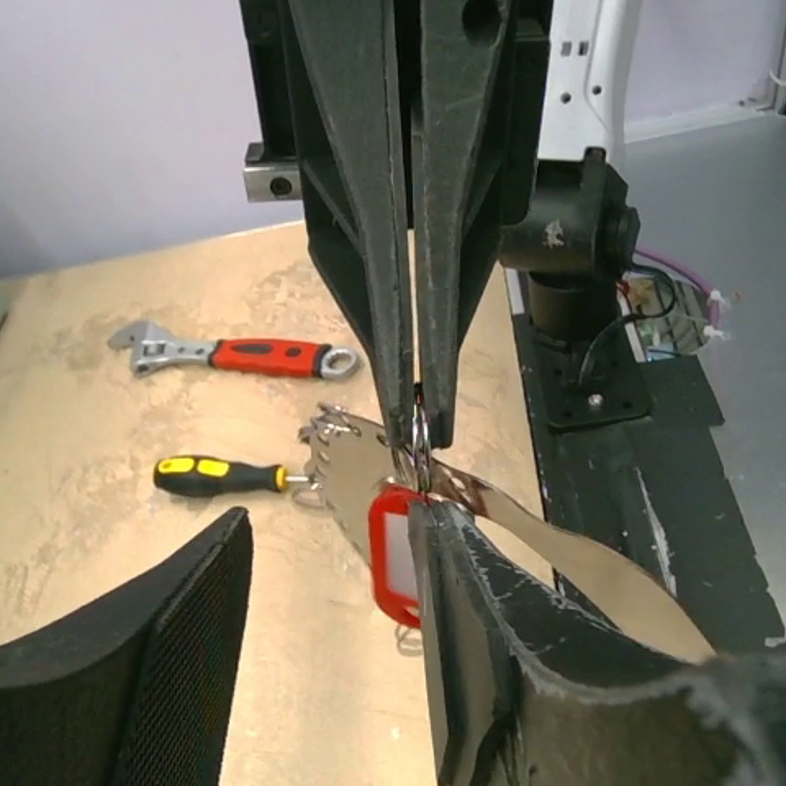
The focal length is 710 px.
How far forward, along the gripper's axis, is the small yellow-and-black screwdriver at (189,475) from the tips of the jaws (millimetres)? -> 217 mm
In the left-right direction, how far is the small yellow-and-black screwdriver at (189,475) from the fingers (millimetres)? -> 130 mm left
